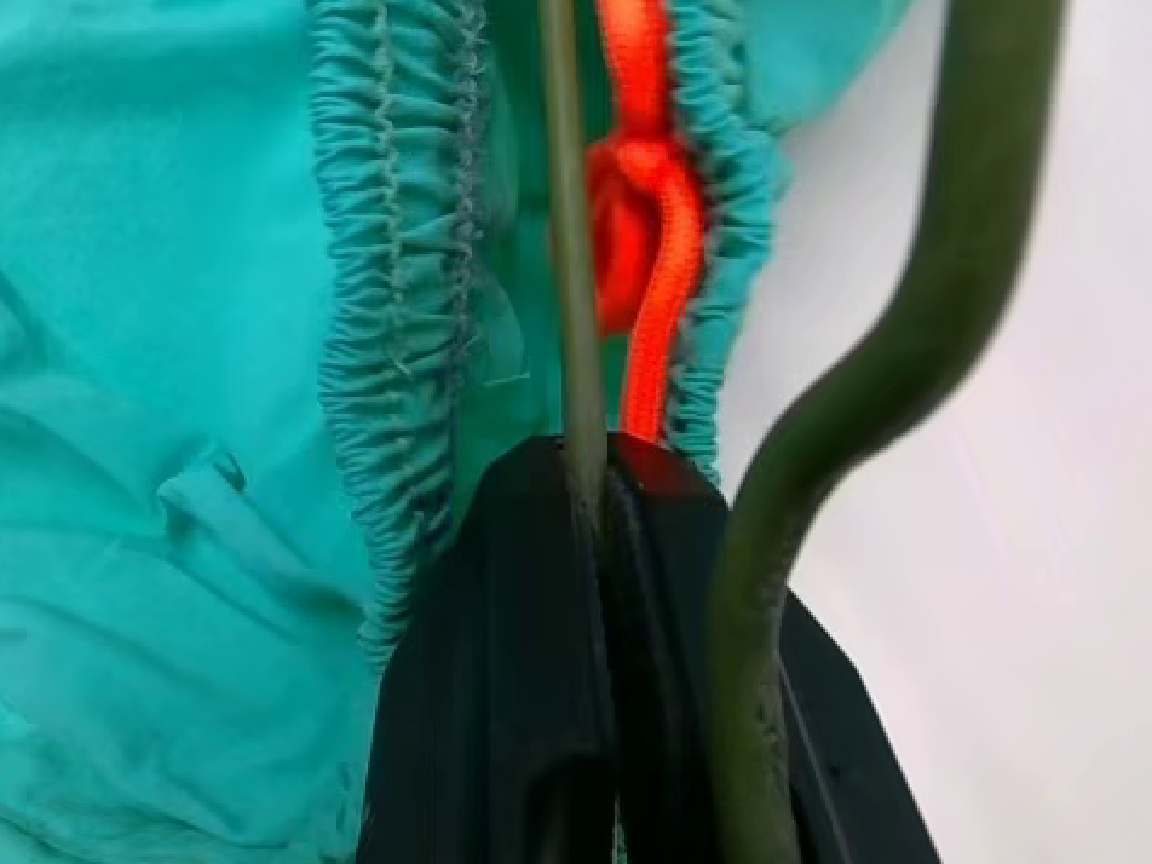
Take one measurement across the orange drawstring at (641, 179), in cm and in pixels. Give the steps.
Actual span ~ 1.0 cm
Edge pixels: (588, 184), (692, 176)
Apparent span = sqrt((692 - 588)**2 + (184 - 176)**2) = 104 px
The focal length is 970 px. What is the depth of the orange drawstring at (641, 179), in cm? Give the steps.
Distance = focal length * actual span / apparent span = 970 * 1.0 / 104 = 9.3 cm
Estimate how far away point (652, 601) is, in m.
0.068
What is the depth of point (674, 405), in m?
0.094
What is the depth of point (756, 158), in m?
0.091
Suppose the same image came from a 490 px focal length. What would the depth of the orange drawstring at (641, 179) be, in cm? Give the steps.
Distance = focal length * actual span / apparent span = 490 * 1.0 / 104 = 4.7 cm
